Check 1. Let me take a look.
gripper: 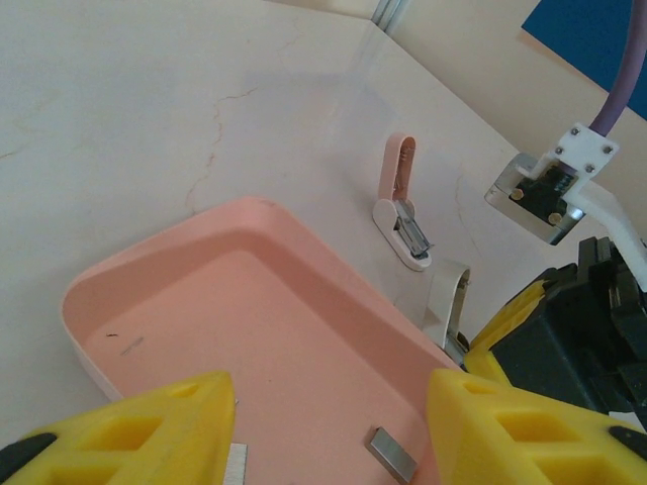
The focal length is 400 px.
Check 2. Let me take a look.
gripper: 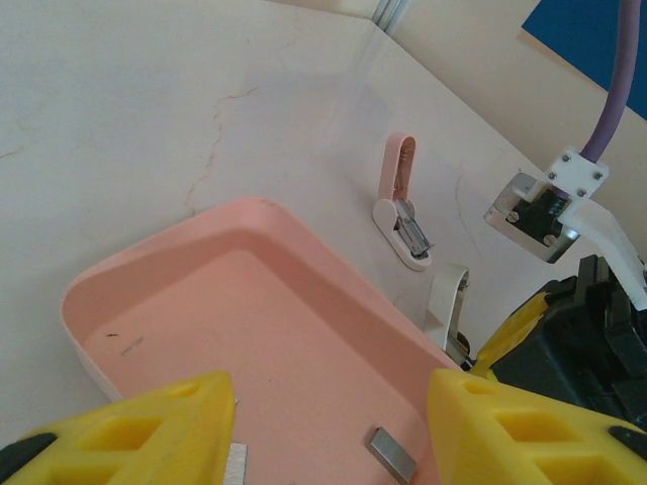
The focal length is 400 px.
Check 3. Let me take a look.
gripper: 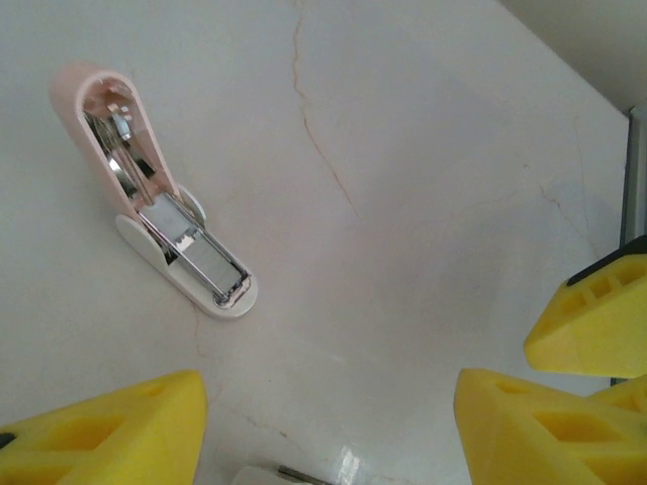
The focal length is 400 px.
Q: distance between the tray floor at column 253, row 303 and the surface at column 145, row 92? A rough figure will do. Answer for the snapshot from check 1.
~21 centimeters
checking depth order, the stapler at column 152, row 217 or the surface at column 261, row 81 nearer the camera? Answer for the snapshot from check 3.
It looks like the stapler at column 152, row 217 is nearer.
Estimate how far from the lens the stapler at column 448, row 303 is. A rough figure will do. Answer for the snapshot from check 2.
Approximately 23 centimeters.
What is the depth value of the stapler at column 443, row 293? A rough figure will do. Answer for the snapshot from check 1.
The stapler at column 443, row 293 sits about 23 centimeters away.
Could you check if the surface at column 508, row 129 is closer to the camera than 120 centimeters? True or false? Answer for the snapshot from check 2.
True
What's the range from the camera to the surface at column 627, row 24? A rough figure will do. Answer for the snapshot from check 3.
I'd estimate 41 centimeters.
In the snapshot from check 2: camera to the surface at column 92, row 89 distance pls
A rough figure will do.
Estimated at 30 centimeters.
